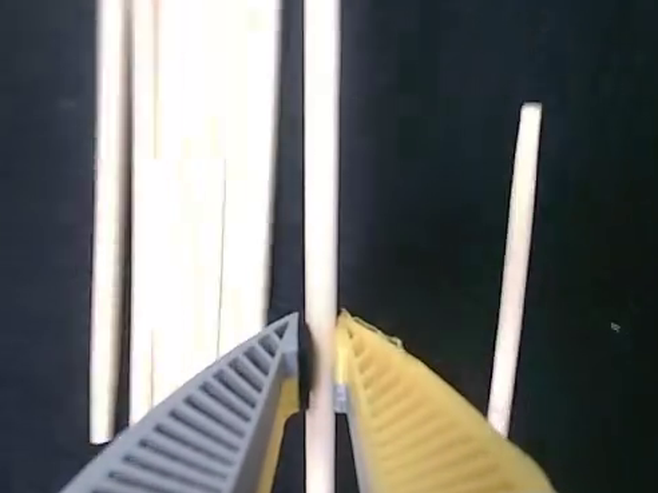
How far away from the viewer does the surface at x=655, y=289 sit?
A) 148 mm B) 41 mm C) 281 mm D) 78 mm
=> A) 148 mm
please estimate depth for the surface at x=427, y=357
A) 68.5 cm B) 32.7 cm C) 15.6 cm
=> C) 15.6 cm
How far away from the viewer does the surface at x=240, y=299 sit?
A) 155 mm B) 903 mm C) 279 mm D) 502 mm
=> A) 155 mm
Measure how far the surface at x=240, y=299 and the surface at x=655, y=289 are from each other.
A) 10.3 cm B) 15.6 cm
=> A) 10.3 cm
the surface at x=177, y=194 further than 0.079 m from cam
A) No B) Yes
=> B) Yes
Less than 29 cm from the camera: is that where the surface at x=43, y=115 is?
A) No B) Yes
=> B) Yes
